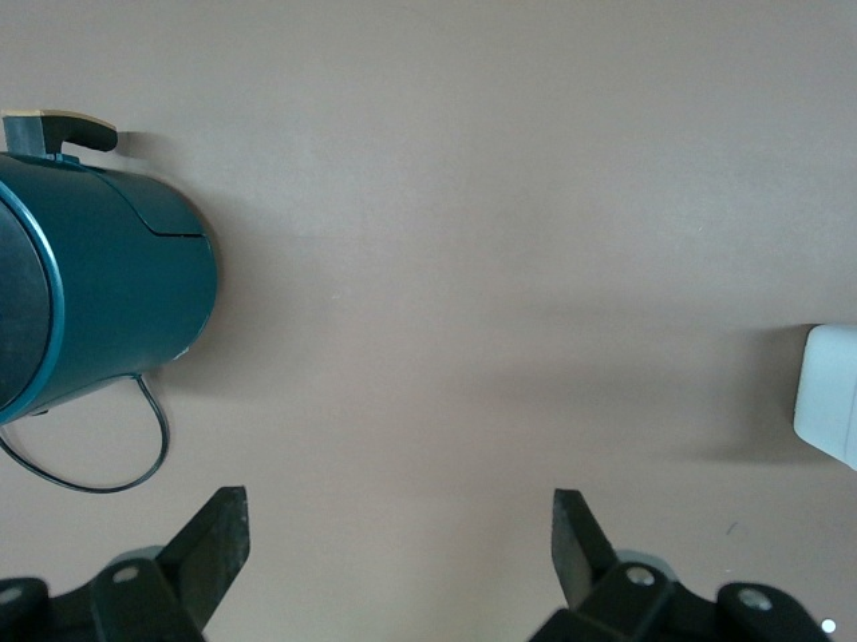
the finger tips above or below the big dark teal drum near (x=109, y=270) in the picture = below
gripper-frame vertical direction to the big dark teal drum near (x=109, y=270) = up
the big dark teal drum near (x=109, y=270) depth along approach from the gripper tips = 259 millimetres
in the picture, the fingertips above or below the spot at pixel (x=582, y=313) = below
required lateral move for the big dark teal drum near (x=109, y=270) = left
